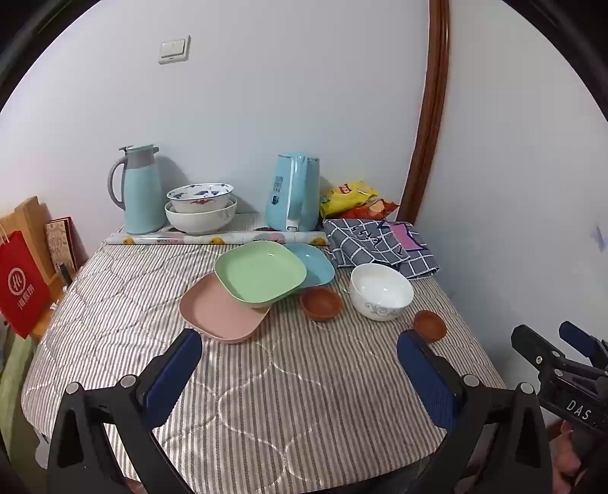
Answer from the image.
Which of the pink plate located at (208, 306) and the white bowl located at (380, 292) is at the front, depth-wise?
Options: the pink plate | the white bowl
the pink plate

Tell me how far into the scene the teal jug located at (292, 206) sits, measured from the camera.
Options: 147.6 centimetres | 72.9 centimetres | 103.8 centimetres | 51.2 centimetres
51.2 centimetres

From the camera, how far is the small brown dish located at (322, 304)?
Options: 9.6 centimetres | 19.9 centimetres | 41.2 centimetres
41.2 centimetres

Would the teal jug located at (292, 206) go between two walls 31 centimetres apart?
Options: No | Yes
Yes

